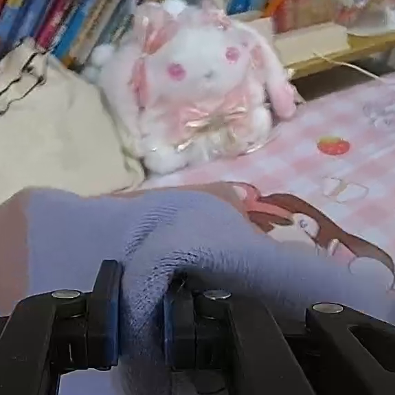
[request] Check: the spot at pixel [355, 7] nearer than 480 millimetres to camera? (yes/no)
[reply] no
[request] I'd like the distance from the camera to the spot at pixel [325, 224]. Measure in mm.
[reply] 465 millimetres
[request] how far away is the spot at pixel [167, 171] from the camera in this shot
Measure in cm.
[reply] 55.5 centimetres
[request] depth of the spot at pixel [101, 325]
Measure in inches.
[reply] 3.8 inches
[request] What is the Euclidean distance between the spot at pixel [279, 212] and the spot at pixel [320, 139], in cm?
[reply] 14.3 centimetres
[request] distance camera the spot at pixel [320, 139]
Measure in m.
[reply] 0.587 metres
